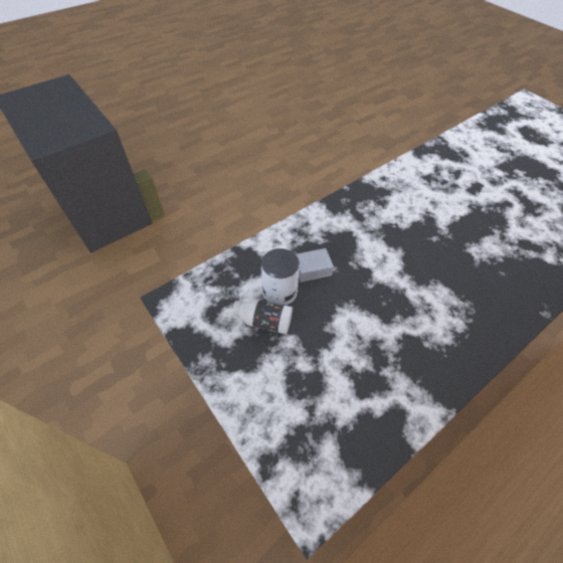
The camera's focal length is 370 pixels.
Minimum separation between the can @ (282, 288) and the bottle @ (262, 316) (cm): 1.2
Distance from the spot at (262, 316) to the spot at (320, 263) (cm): 18.6
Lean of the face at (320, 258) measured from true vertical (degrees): 90
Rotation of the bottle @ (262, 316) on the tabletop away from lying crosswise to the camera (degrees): 14
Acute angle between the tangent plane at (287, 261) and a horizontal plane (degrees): 0
